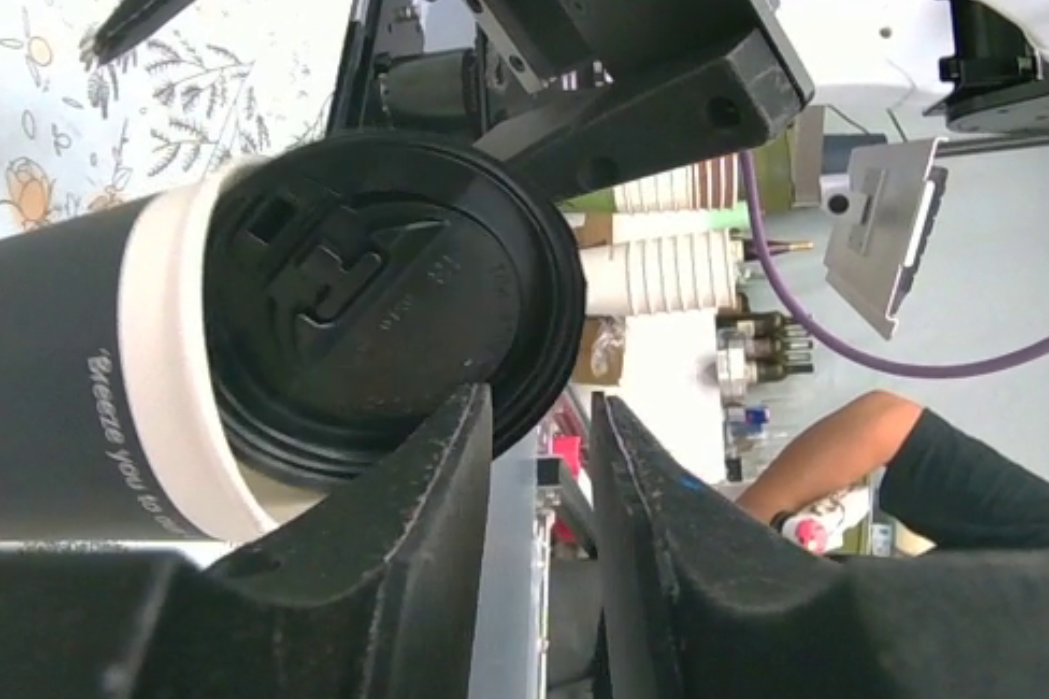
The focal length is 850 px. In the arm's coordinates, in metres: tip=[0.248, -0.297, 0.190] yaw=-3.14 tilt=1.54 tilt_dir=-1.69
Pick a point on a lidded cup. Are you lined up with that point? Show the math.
Lidded cup: pixel (198, 407)
Spot straight below the gripper: left of the picture
Error right in the picture ≈ -0.018 m, after correcting for the viewing angle (in raw pixels, the point is right of the landing spot)
Error up in the picture ≈ -0.002 m
Picture right, in the arm's axes = (cos(yaw), sin(yaw)) = (cos(-3.14), sin(-3.14)) = (-1.000, -0.002)
Picture up, in the arm's axes = (-sin(yaw), cos(yaw)) = (0.002, -1.000)
Move = error right × picture right + error up × picture up = -0.018 × (-1.000, -0.002) + (-0.002) × (0.002, -1.000) = (0.018, 0.002) m
New position = tip + move = (0.248, -0.297) + (0.018, 0.002) = (0.266, -0.295) m
Length of the move = √(0.018² + 0.002²) = 0.018 m
Lined up (within 0.02 m)? 0.018 < 0.02, so yes
